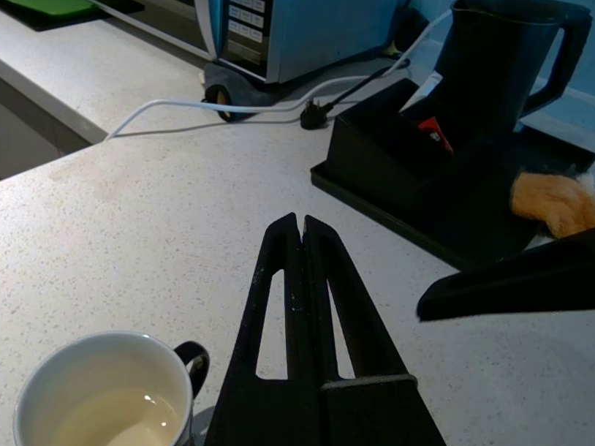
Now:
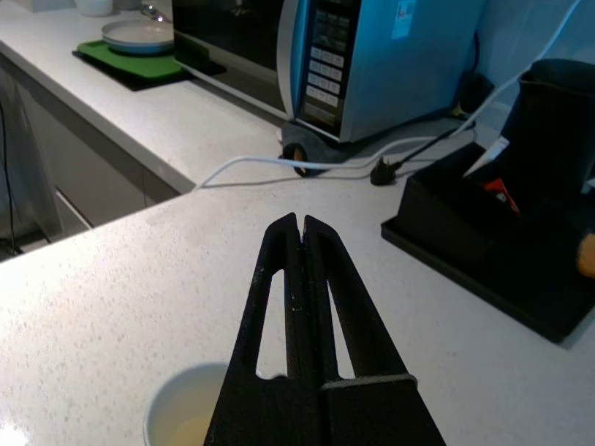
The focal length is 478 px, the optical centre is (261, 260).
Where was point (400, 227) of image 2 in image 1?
[330, 172]
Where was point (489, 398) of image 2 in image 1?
[422, 348]
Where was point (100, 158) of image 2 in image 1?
[6, 110]
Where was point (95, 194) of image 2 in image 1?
[6, 151]
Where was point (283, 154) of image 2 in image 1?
[206, 98]
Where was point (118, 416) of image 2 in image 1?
[10, 400]
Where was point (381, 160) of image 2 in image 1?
[311, 101]
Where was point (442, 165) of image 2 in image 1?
[374, 103]
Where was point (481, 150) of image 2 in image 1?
[414, 86]
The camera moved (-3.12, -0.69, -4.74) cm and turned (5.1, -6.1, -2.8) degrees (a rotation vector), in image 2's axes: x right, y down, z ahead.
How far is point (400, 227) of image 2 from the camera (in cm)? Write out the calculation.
Match in image 1: (330, 172)
Lens distortion: small
With the camera's turn undone = (330, 172) rotated by (-5.1, 6.1, 2.8) degrees = (385, 219)
Parallax in x = 385 - 400 = -15 px
Pixels from centre = 385 - 261 = 124 px
Depth = (focal length * move right - pixels from centre * move ahead) / parallax = (478 * (-3.12) - 124 * (-4.74)) / (-15) = (-1491.36 - (-587.76)) / (-15) = -903.6 / (-15) = 60.2 cm
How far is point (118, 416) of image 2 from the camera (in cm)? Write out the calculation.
Match in image 1: (10, 400)
Lens distortion: small
With the camera's turn undone = (10, 400) rotated by (-5.1, 6.1, 2.8) degrees = (58, 428)
Parallax in x = 58 - 118 = -60 px
Pixels from centre = 58 - 261 = -203 px
Depth = (focal length * move right - pixels from centre * move ahead) / parallax = (478 * (-3.12) - (-203) * (-4.74)) / (-60) = (-1491.36 - 962.22) / (-60) = -2453.58 / (-60) = 40.9 cm
